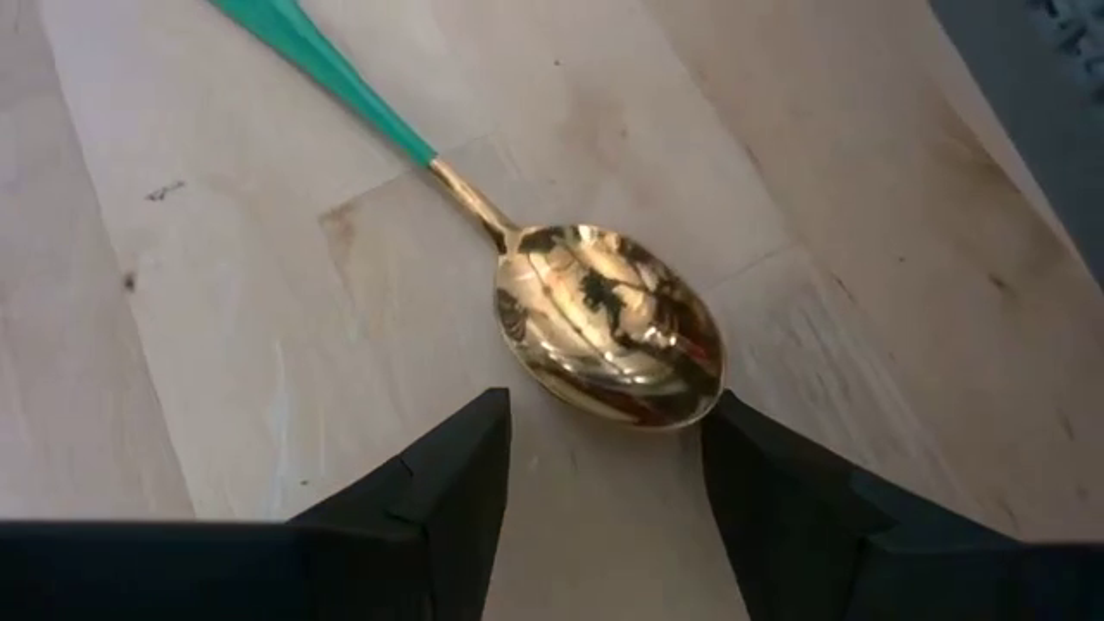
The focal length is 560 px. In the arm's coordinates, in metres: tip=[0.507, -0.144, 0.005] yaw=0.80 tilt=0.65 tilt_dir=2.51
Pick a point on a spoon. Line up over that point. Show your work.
Spoon: at (608, 351)
Going straight down, the gripper lands at: (608, 408)
Error right in the image ≈ 0.001 m
Error up in the image ≈ 0.008 m
Image right, in the arm's axes = (cos(yaw), sin(yaw)) = (cos(0.80), sin(0.80)) = (0.697, 0.717)
Image up, in the arm's axes = (-sin(yaw), cos(yaw)) = (-0.717, 0.697)
Move = error right × image right + error up × image up = 0.001 × (0.697, 0.717) + 0.008 × (-0.717, 0.697) = (-0.005, 0.006) m
Target = tip + move = (0.507, -0.144) + (-0.005, 0.006) = (0.502, -0.138) m
Length of the move = √((-0.005)² + 0.006²) = 0.008 m
Lined up before the move (within 0.02 m)? 0.008 < 0.02, so yes
